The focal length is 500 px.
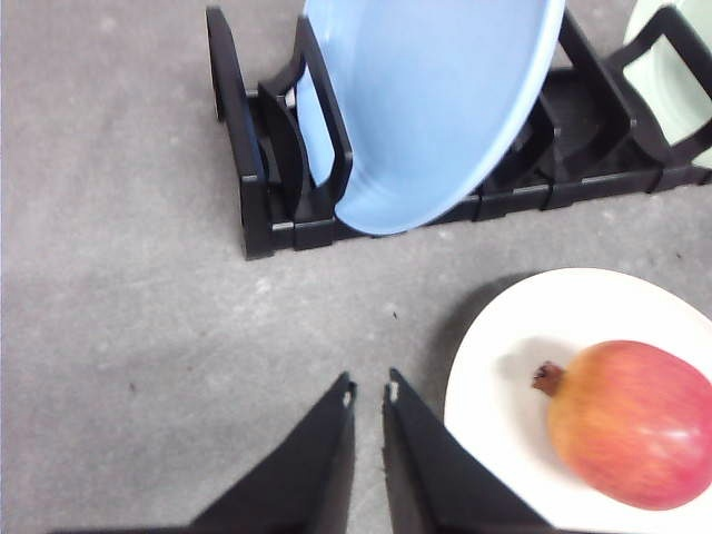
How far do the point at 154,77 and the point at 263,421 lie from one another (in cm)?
24.7

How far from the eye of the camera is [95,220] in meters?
0.297

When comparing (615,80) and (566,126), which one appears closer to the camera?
(566,126)

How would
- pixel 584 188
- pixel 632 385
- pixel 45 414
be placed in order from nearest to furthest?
pixel 632 385 < pixel 45 414 < pixel 584 188

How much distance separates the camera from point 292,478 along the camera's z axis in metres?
0.080

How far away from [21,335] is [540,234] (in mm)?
317

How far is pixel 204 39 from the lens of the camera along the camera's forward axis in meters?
0.377

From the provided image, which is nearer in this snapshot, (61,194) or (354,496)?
(354,496)

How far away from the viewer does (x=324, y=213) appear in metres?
0.294

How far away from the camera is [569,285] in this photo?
0.313 meters

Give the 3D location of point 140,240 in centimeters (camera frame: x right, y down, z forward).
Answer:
(-13.4, -1.5, 29.6)

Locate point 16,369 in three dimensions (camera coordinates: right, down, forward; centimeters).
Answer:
(-17.7, 5.2, 25.3)

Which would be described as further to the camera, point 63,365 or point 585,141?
point 585,141

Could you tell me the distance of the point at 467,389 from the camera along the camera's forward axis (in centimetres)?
27.8

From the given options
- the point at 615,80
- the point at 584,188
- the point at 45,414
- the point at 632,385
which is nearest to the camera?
the point at 632,385

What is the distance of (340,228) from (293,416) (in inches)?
4.45

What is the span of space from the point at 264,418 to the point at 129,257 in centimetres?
12.1

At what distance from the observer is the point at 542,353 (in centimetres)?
31.4

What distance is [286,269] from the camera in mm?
306

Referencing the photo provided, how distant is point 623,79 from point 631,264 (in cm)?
15.4

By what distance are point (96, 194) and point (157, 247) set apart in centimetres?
5.2

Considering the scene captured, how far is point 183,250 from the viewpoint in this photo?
298mm

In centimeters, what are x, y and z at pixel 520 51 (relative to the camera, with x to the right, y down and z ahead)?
(5.8, -8.4, 19.8)
